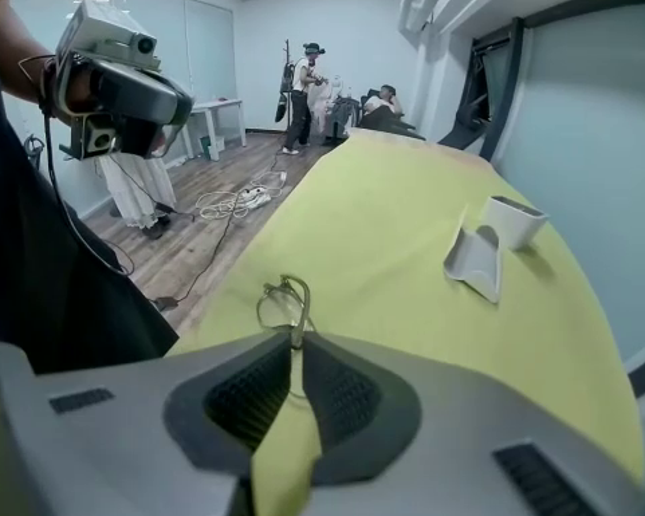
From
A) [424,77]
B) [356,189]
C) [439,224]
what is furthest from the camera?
[424,77]

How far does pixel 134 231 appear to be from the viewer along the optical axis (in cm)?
122.1

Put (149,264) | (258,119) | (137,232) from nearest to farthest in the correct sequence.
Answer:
(149,264)
(137,232)
(258,119)

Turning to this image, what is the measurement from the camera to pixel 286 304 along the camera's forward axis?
0.755 ft

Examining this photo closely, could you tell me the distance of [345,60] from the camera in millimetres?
2131

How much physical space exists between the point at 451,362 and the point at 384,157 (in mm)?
647

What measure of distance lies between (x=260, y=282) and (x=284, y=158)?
2616 millimetres

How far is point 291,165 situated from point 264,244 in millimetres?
2319

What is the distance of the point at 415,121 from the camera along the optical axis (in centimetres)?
237.0

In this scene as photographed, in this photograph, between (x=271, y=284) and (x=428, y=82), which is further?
(x=428, y=82)

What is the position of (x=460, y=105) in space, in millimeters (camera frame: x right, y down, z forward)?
(1570, -1578, 1627)

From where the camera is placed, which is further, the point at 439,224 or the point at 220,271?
the point at 220,271

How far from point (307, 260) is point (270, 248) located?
0.195 ft

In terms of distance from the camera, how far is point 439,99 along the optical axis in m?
1.664

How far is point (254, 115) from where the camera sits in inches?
115.22

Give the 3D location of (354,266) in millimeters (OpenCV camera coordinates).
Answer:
(45, 11, 282)

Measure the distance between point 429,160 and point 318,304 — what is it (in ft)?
2.504

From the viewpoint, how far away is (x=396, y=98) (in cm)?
227.8

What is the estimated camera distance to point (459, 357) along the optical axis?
200 millimetres

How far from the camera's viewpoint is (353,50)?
6.571ft

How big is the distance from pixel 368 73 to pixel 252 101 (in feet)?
6.538

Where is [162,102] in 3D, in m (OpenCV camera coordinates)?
(-0.108, -0.105, 0.087)

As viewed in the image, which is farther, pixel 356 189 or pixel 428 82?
pixel 428 82
